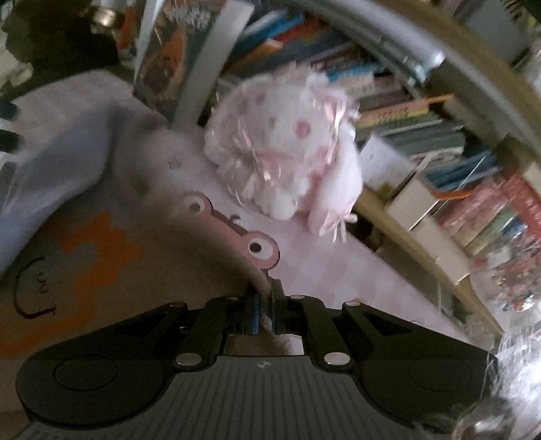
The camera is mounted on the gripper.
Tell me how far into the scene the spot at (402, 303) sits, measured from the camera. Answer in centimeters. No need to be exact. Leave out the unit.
30
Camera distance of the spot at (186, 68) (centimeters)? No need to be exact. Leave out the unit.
31
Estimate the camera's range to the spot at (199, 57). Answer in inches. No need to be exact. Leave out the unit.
11
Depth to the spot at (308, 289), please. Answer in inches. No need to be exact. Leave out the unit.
11
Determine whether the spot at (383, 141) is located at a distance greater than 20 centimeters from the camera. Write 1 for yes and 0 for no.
1
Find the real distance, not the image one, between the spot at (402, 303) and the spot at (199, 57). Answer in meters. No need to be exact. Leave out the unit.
0.45
